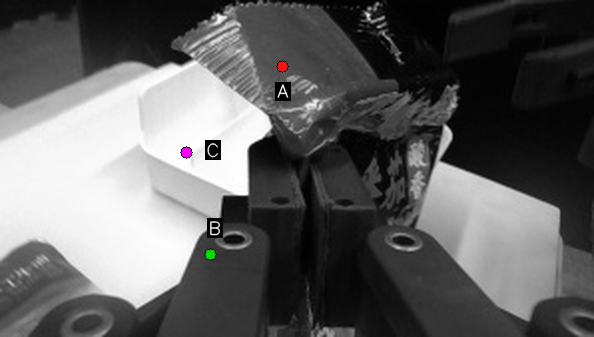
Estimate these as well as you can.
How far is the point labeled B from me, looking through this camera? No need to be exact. roughly 3 inches
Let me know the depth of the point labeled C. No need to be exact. roughly 16 inches
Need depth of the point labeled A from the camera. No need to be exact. roughly 4 inches
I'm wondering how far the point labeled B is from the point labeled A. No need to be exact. roughly 2 inches
